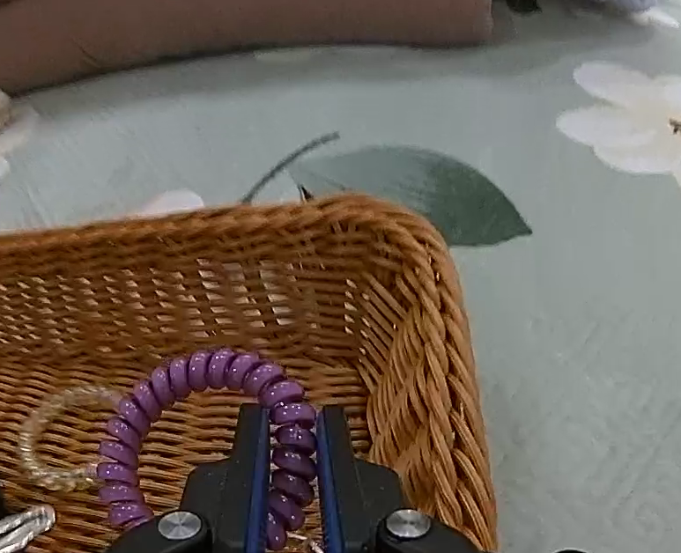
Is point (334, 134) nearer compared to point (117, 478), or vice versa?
point (117, 478)

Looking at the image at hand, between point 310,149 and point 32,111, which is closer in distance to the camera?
point 310,149

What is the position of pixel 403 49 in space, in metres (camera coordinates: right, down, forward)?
(0.057, -0.192, 0.431)

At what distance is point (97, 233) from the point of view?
201 millimetres

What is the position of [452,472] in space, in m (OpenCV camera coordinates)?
(0.028, 0.048, 0.124)

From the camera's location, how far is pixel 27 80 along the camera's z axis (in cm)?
45.0

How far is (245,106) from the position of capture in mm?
385

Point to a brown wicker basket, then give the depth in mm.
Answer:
(419, 331), 160 mm

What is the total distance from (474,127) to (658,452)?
23.3 centimetres

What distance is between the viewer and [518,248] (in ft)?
0.857

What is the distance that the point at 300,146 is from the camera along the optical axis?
341mm

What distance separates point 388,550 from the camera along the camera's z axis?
7.5 cm

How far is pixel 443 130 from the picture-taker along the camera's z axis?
0.339 metres

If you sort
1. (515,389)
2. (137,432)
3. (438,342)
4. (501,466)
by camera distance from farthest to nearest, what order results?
(515,389) > (501,466) > (438,342) > (137,432)

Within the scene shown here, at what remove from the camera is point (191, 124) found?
1.234 feet

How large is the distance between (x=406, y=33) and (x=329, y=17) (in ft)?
0.217

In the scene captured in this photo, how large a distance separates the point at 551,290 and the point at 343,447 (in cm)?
17.3

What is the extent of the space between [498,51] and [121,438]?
1.387 feet

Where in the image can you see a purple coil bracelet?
(190,393)
